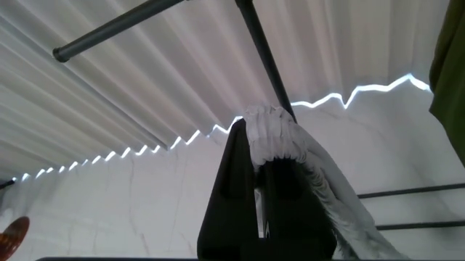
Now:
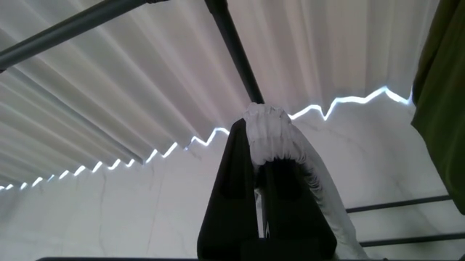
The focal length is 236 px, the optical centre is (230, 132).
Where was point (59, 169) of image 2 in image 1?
[92, 154]
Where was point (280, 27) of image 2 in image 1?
[301, 16]
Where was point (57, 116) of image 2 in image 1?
[91, 104]
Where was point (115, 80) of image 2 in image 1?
[144, 70]
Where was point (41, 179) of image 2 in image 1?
[76, 163]
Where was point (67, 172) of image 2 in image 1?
[99, 157]
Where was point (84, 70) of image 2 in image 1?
[117, 62]
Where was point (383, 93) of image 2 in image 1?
[408, 80]
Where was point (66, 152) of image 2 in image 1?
[98, 139]
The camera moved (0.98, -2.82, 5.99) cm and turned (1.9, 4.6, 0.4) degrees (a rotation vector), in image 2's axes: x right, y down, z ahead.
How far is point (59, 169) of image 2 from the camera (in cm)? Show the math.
Match in image 1: (92, 154)
Lens distortion: small
Without the rotation = (92, 154) rotated by (-1.9, -4.6, -0.4) degrees = (65, 164)
Shift in x = 65 − 59 = 6 px, too small to triangulate
Depth ≈ 191.6 cm
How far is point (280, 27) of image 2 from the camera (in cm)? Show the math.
Match in image 1: (301, 16)
Lens distortion: small
Without the rotation = (301, 16) rotated by (-1.9, -4.6, -0.4) degrees = (279, 27)
Shift in x = 279 − 280 = -1 px, too small to triangulate
Depth ≈ 100.5 cm
